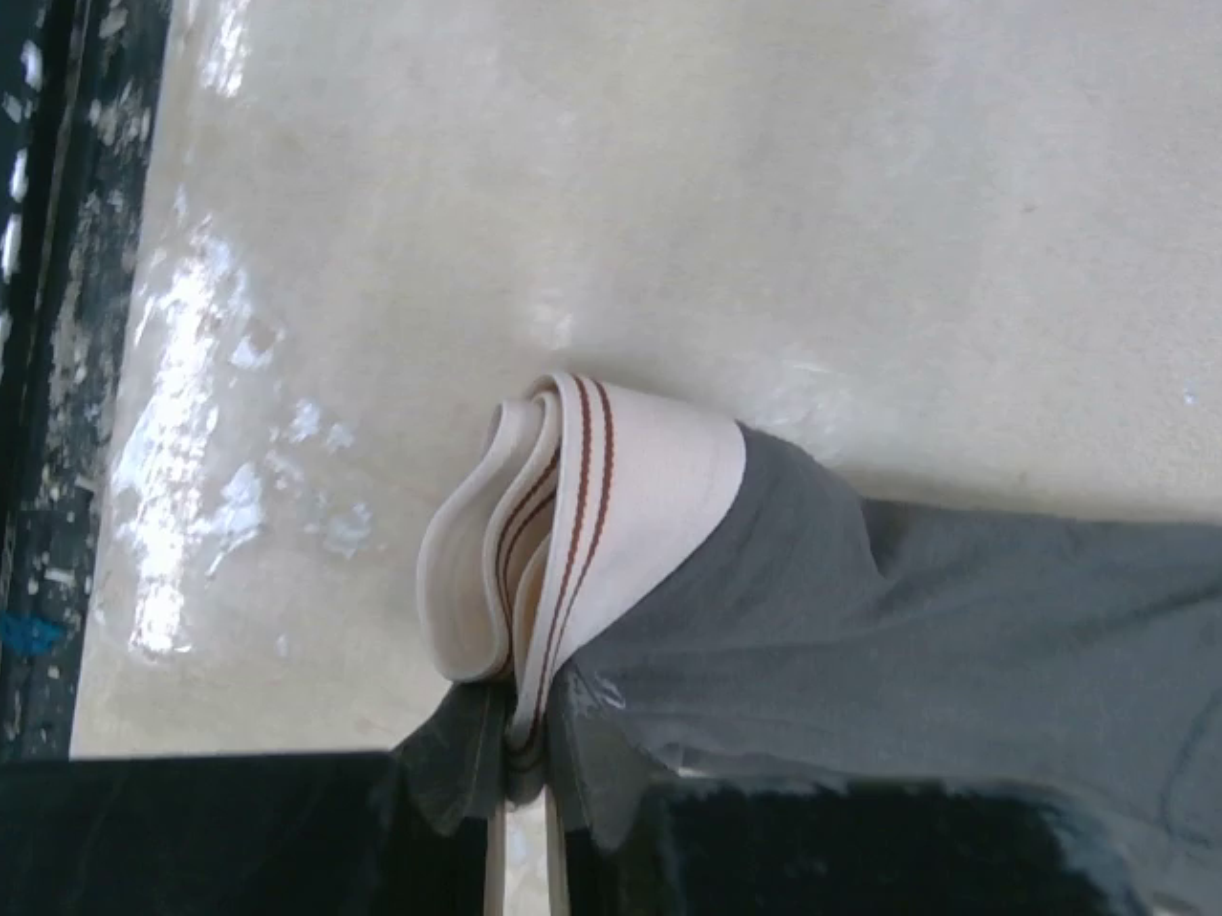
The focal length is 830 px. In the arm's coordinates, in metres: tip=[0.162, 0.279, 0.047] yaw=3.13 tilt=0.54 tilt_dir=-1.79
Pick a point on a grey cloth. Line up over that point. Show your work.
Grey cloth: pixel (872, 639)
Where the gripper would land: (504, 589)
Error right in the image ≈ 0.078 m
Error up in the image ≈ -0.008 m
Image right, in the arm's axes = (cos(yaw), sin(yaw)) = (cos(3.13), sin(3.13)) = (-1.000, 0.012)
Image up, in the arm's axes = (-sin(yaw), cos(yaw)) = (-0.012, -1.000)
Move = error right · image right + error up · image up = 0.078 · (-1.000, 0.012) + (-0.008) · (-0.012, -1.000) = (-0.078, 0.009) m
New position = tip + move = (0.162, 0.279) + (-0.078, 0.009) = (0.084, 0.288) m
Length of the move = √((-0.078)² + 0.009²) = 0.079 m
Lined up to begin with (within 0.02 m)? 0.079 ≥ 0.02, so no
